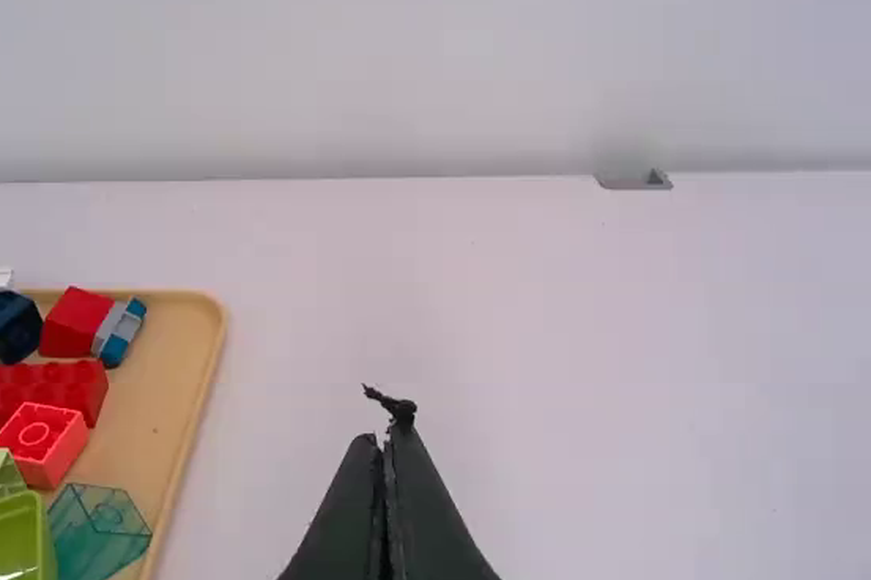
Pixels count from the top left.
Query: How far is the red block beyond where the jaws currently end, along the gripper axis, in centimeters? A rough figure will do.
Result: 18 centimeters
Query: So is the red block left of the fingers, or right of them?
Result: left
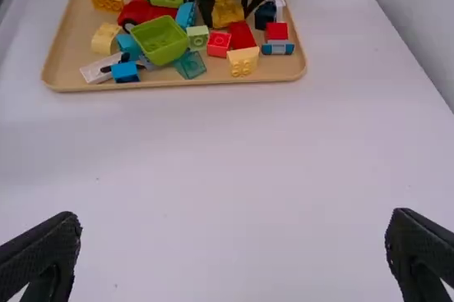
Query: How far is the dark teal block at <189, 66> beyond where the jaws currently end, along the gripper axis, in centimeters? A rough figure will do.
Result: 37 centimeters
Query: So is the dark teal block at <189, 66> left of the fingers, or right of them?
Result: left
